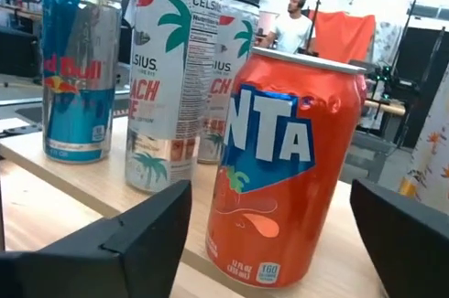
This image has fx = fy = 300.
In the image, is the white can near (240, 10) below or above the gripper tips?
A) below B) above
B
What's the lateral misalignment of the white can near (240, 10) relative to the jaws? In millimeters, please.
Left 16 mm
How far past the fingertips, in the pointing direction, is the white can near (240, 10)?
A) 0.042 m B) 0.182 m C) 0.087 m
B
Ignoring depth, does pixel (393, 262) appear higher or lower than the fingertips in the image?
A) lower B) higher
A
